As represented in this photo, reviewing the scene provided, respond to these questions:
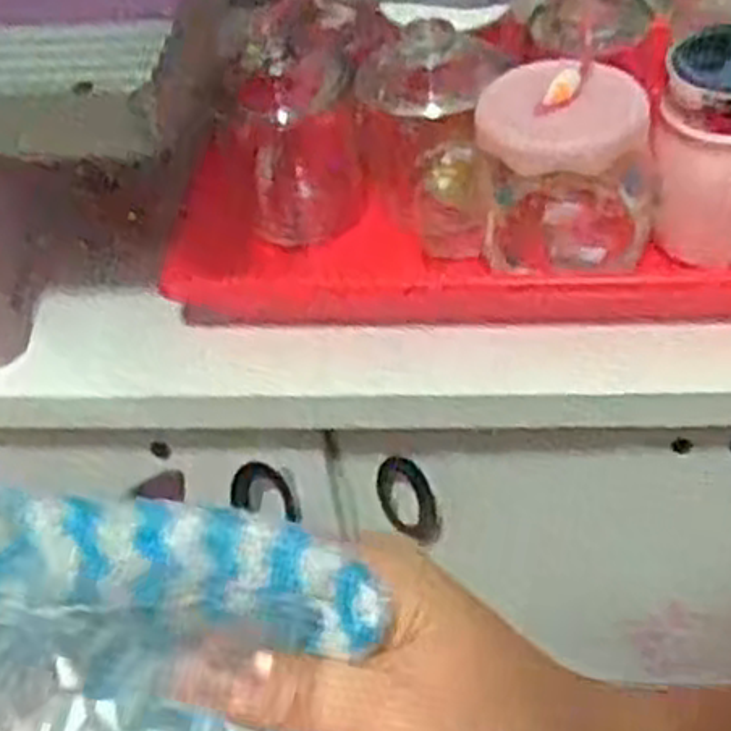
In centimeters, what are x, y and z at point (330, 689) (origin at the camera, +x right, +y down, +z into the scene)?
(-0.8, 8.0, 28.2)

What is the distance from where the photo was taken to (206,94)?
633 millimetres

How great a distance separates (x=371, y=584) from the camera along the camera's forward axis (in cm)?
27.7

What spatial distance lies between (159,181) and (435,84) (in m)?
0.16

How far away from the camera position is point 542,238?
2.029ft

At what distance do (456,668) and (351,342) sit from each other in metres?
0.37

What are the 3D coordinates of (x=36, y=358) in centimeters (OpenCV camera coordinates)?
(-17.3, -0.2, 63.6)

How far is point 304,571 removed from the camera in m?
0.28

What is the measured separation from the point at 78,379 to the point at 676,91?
1.127 feet

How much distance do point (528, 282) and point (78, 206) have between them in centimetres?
23.5

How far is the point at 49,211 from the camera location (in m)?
0.62

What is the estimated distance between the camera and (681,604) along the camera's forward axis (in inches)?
31.66

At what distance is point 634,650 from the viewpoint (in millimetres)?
820

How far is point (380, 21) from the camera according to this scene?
694 millimetres

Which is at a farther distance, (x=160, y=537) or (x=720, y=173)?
(x=720, y=173)

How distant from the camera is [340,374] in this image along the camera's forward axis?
62.9 cm

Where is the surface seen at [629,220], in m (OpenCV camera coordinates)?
(0.136, -0.073, 0.594)

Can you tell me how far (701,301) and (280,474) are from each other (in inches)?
10.32

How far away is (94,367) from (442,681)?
40.0 cm

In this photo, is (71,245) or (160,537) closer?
(160,537)
